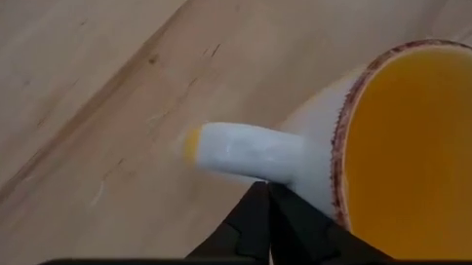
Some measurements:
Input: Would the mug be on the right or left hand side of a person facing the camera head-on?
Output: Left.
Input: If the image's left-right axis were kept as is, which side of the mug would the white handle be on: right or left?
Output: Left.
